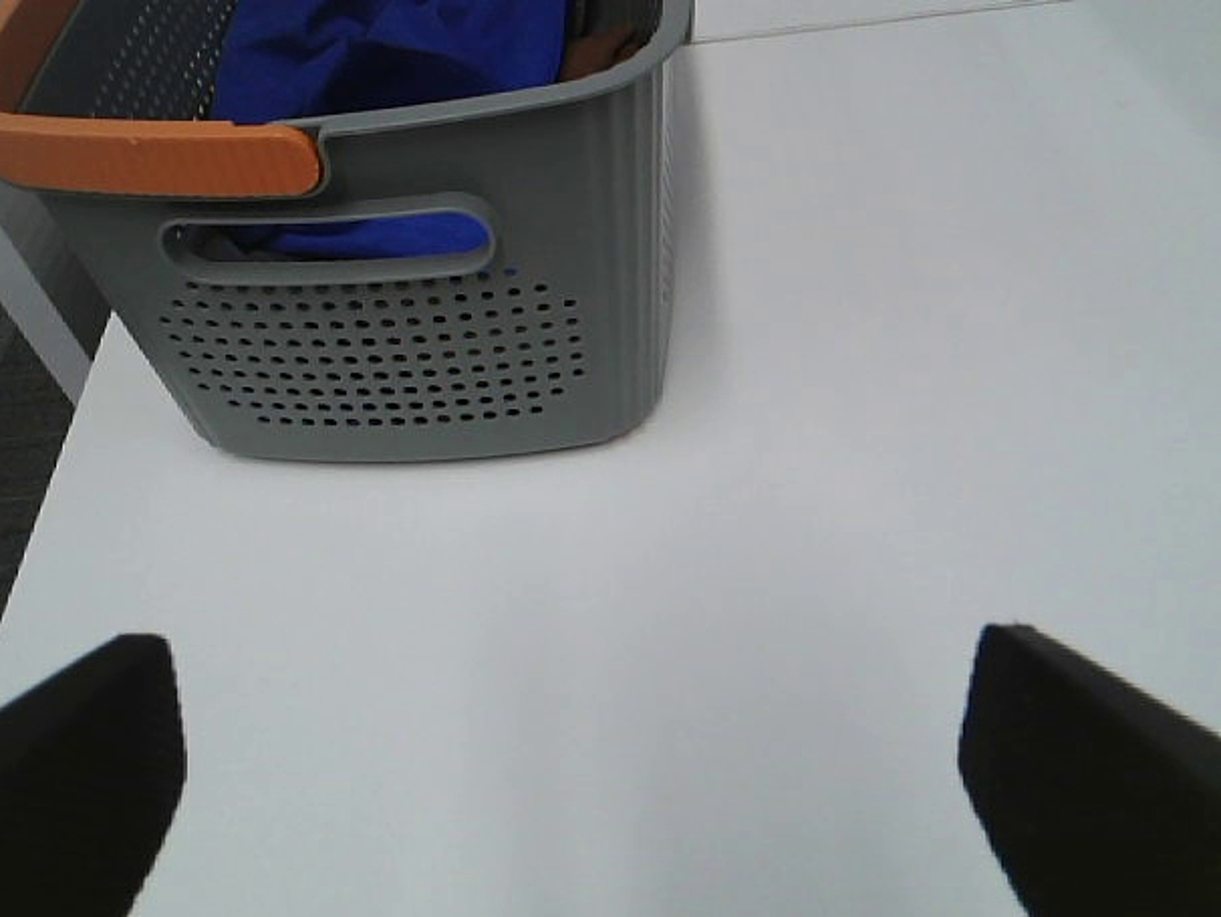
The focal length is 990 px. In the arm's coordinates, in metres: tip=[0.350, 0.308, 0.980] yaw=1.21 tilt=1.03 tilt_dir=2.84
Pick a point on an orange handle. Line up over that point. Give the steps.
Orange handle: at (121, 148)
Going straight down, the gripper lands: below the image
Gap right in the image ≈ -0.150 m
Gap up in the image ≈ 0.222 m
Image right, in the arm's axes = (cos(yaw), sin(yaw)) = (cos(1.21), sin(1.21)) = (0.353, 0.936)
Image up, in the arm's axes = (-sin(yaw), cos(yaw)) = (-0.936, 0.353)
Move = gap right × image right + gap up × image up = -0.150 × (0.353, 0.936) + 0.222 × (-0.936, 0.353) = (-0.261, -0.062) m
Target = tip + move = (0.350, 0.308) + (-0.261, -0.062) = (0.089, 0.246) m
Distance to move = √((-0.261)² + (-0.062)²) = 0.268 m
Lined up to begin with (within 0.02 m)? 0.268 ≥ 0.02, so no
